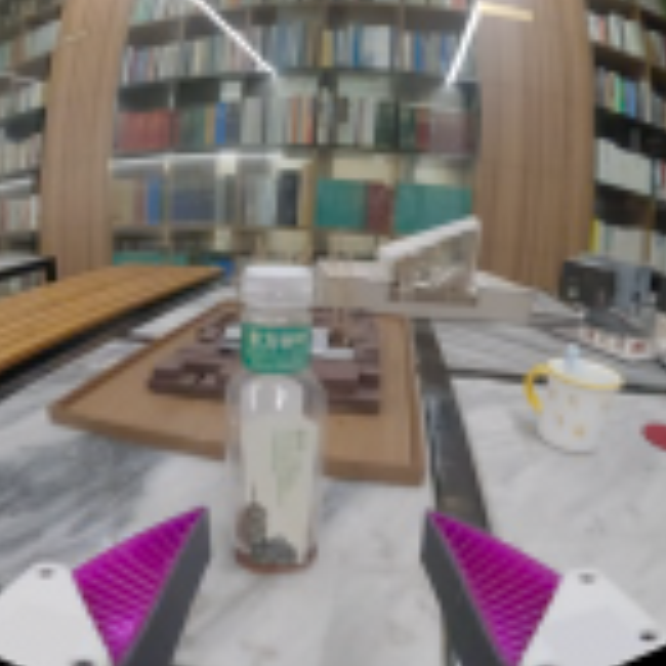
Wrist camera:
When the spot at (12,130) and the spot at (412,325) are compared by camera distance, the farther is the spot at (12,130).
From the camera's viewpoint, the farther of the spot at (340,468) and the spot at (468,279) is the spot at (468,279).
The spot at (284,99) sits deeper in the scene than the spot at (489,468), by 191 centimeters.
